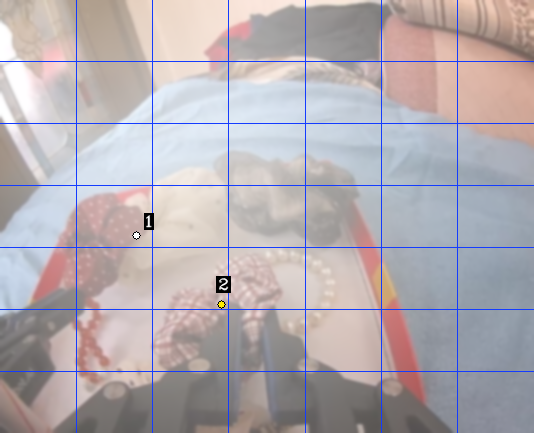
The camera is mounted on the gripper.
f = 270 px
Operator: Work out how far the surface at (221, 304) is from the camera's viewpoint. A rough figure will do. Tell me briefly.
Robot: Looks like 5 inches.
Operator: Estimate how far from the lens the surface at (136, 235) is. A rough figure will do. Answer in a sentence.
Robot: I'd estimate 6 inches.
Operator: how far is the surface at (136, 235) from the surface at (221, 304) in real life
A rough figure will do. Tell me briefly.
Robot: Roughly 3 inches.
